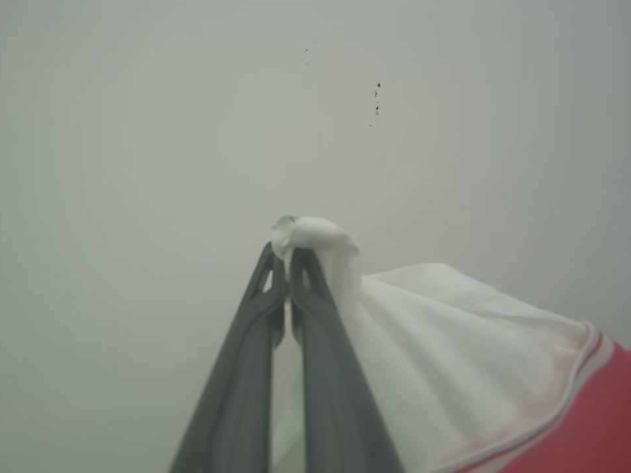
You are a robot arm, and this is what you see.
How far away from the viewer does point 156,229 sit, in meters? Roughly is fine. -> 0.42
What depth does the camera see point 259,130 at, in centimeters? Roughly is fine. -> 44
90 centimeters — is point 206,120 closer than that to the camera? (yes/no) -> yes
